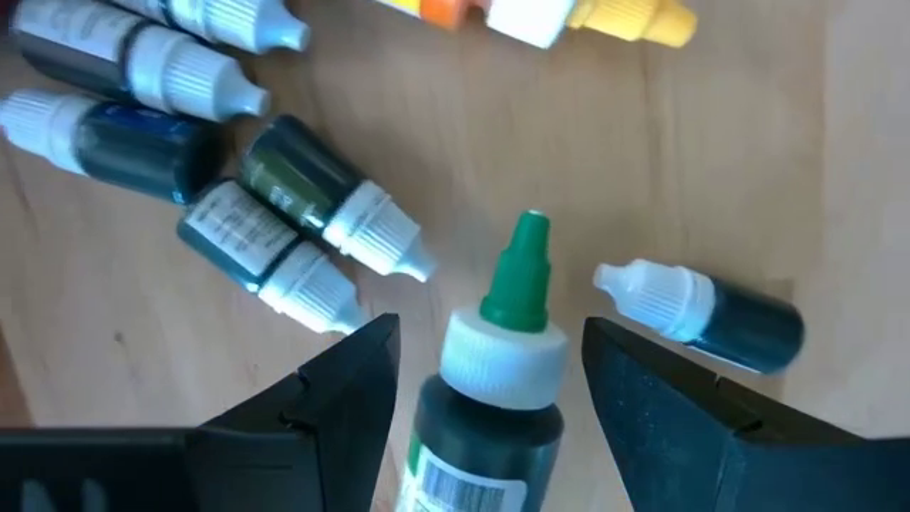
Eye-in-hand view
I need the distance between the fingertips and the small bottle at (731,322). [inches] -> About 2.1 inches
